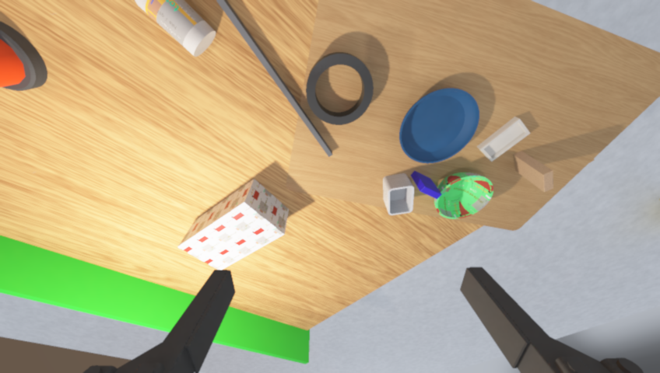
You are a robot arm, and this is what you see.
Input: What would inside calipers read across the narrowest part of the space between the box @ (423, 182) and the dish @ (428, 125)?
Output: 1.1 inches
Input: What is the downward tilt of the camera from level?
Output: 54°
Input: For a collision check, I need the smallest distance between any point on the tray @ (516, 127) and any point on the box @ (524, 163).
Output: 1.2 inches
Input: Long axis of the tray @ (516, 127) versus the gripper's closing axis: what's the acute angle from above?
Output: 51°
